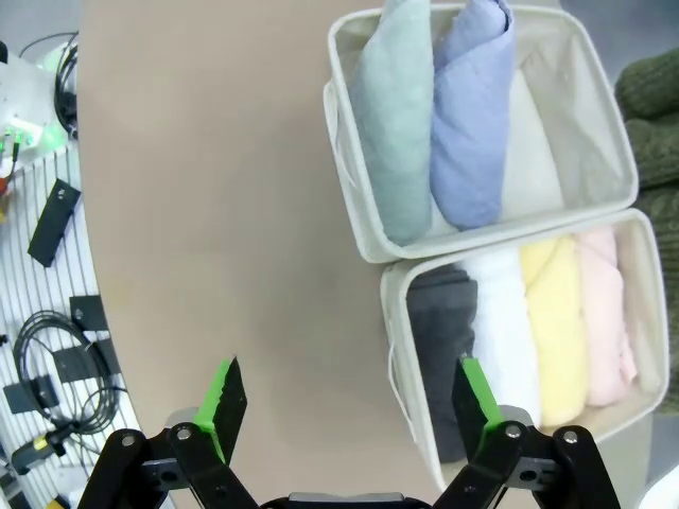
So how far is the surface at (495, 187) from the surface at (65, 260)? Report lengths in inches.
Approximately 26.3 in.

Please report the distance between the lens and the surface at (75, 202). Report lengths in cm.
About 54.7 cm.

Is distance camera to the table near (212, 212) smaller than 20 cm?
Nope

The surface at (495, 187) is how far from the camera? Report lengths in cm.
The surface at (495, 187) sits about 37.4 cm away.

